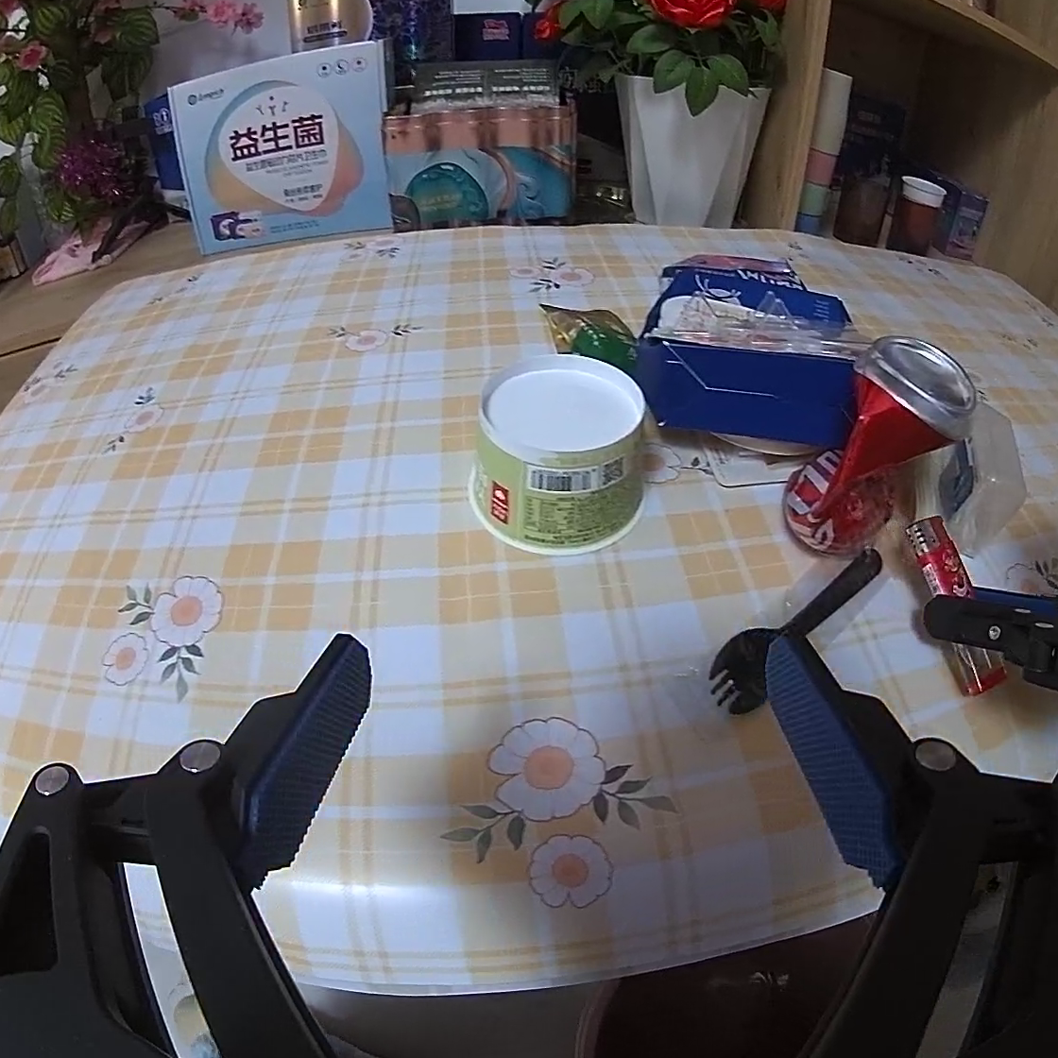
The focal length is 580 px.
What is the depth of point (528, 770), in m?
0.184
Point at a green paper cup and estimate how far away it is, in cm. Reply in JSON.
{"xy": [555, 485], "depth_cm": 23.5}
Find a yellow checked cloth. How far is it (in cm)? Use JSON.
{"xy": [230, 476], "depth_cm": 28.1}
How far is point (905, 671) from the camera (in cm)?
21.1
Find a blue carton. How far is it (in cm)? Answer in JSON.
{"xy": [697, 386], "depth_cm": 27.3}
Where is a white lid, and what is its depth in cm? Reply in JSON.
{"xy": [917, 190], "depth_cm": 60.1}
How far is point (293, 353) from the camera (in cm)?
37.0
